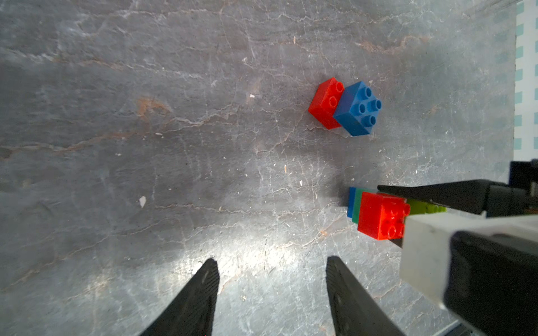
How broad is the blue lego brick at (359, 105) (centimetres)? Reply in plain English.
=> A grasp on the blue lego brick at (359, 105) requires a jaw opening of about 3.5 cm.
